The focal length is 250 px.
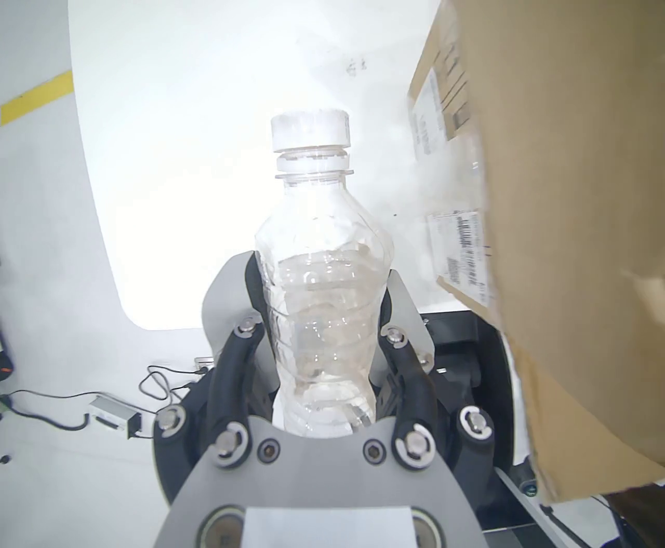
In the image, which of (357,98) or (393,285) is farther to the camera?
(357,98)

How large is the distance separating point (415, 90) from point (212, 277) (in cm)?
34.6

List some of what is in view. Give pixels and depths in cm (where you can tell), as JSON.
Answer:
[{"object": "clear bottle", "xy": [316, 234]}, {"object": "desk", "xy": [209, 129], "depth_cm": 32.2}]

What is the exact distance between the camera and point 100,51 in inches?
12.31

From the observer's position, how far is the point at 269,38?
0.289 m

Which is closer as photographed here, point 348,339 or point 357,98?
point 348,339

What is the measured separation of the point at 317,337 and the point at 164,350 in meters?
1.257

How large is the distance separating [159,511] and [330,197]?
232.2 cm

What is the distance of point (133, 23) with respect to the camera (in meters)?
0.303

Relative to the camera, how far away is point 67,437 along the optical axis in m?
1.366

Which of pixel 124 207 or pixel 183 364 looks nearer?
pixel 124 207

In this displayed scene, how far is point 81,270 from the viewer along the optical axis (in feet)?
3.599

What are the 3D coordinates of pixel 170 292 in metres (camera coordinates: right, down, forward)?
(-0.239, 0.027, 0.382)

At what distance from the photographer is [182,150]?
33.2 centimetres

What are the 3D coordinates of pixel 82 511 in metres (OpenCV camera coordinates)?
(-1.730, 1.700, 1.527)

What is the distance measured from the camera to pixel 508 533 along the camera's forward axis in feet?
1.635

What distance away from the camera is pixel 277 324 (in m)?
0.108

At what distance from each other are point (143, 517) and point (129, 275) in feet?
7.001
